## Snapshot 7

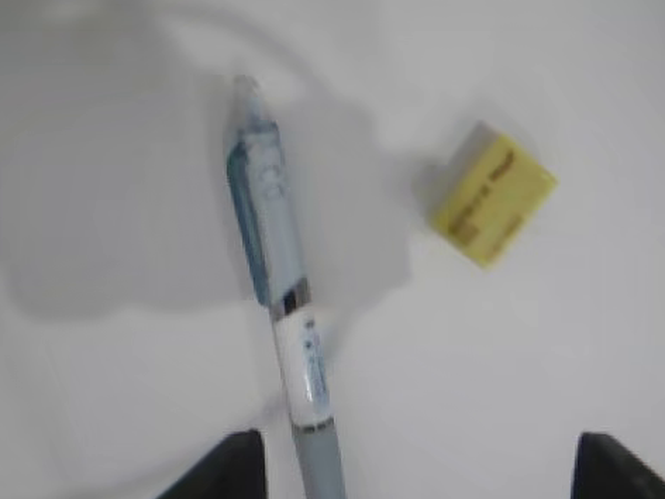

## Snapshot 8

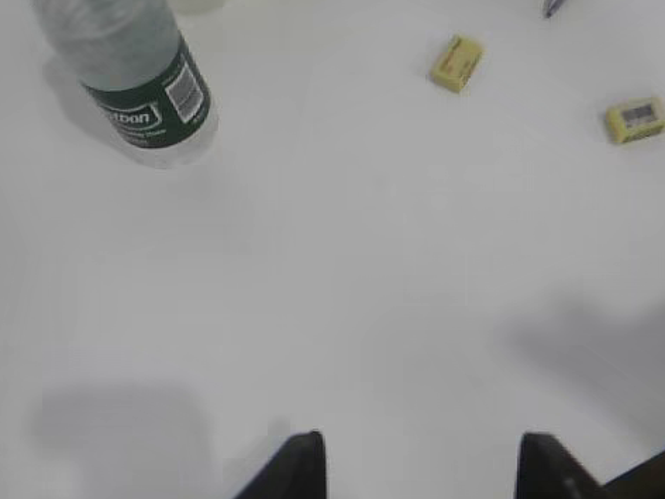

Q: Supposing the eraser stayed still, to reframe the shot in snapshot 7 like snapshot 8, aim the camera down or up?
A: down
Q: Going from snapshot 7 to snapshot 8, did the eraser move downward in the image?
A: no
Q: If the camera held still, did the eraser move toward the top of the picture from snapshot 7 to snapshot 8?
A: yes
